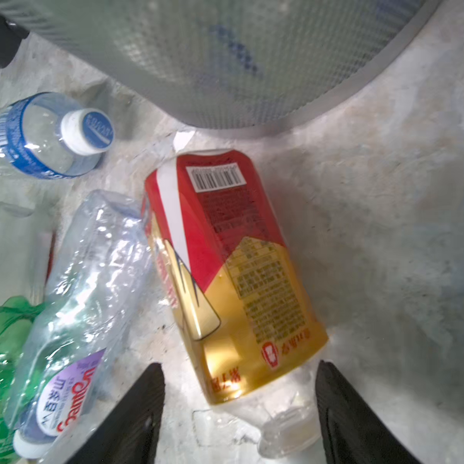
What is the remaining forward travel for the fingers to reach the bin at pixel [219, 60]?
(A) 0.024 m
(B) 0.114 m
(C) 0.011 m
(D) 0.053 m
(D) 0.053 m
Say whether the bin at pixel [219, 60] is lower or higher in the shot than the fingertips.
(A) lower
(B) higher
(B) higher
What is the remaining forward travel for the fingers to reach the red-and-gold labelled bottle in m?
0.018 m
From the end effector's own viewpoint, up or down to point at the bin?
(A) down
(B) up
(B) up
